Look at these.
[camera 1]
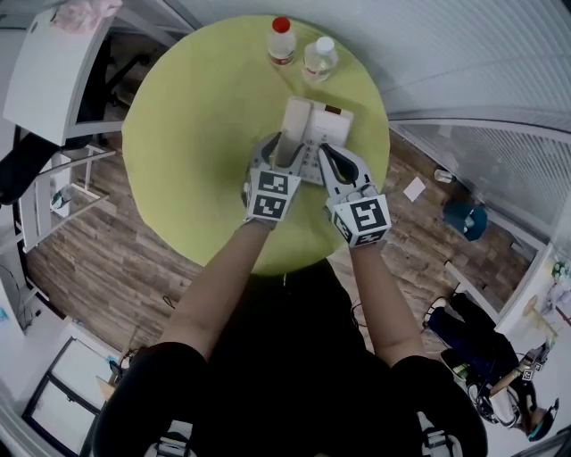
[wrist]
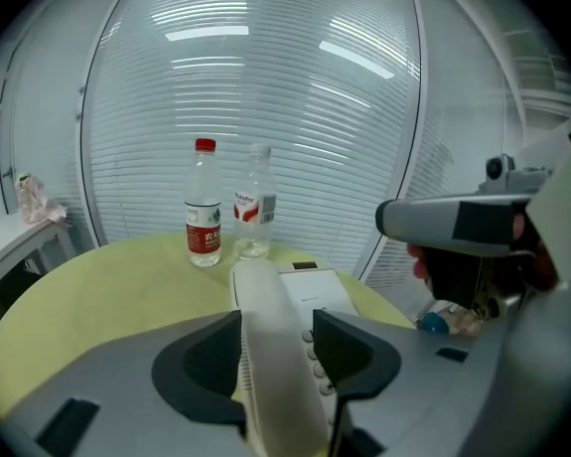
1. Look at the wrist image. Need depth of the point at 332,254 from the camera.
54.8 cm
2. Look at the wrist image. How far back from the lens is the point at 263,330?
12.9 cm
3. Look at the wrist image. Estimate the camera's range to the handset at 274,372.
10.3 cm
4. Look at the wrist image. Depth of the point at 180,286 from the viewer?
20.8 cm
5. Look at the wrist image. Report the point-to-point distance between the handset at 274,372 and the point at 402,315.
28.7 cm
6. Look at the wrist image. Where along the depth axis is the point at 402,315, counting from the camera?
23.6 cm
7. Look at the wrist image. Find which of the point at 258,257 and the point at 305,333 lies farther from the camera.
the point at 258,257
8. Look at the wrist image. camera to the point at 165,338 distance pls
4.3 cm
